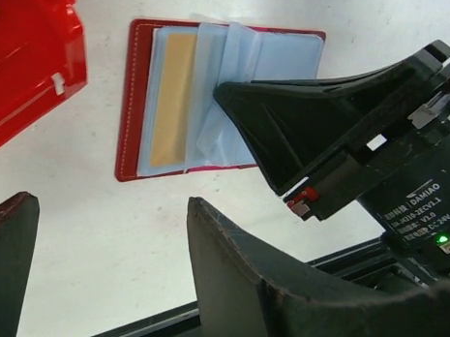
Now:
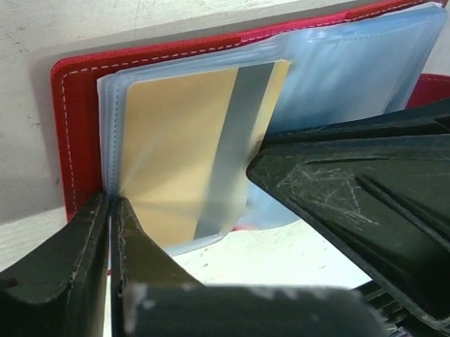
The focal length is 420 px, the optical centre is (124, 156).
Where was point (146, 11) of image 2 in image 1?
[194, 4]
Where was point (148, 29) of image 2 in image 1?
[194, 13]
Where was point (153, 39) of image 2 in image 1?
[196, 19]
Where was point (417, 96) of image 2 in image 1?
hidden
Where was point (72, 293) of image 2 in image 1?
on the gripper
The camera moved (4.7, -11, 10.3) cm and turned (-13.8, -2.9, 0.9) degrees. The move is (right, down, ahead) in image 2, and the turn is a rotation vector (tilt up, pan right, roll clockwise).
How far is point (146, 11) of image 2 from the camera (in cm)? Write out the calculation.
Same point in image 1: (194, 4)
Lens distortion: small
Without the rotation = (194, 4) rotated by (13.8, 2.9, -0.9) degrees = (223, -128)
Shift in y = -128 - 11 = -139 px
Pixels from centre = -128 - 156 = -284 px
Depth = (focal length · move down - pixels from centre · move ahead) / shift = (420 · (-11) - (-284) · 10.3) / (-139) = (-4620 - (-2925.2)) / (-139) = -1694.8 / (-139) = 12.2 cm
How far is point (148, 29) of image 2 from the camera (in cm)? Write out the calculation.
Same point in image 1: (194, 13)
Lens distortion: small
Without the rotation = (194, 13) rotated by (13.8, 2.9, -0.9) degrees = (223, -116)
Shift in y = -116 - 29 = -145 px
Pixels from centre = -116 - 156 = -272 px
Depth = (focal length · move down - pixels from centre · move ahead) / shift = (420 · (-11) - (-272) · 10.3) / (-145) = (-4620 - (-2801.6)) / (-145) = -1818.4 / (-145) = 12.5 cm
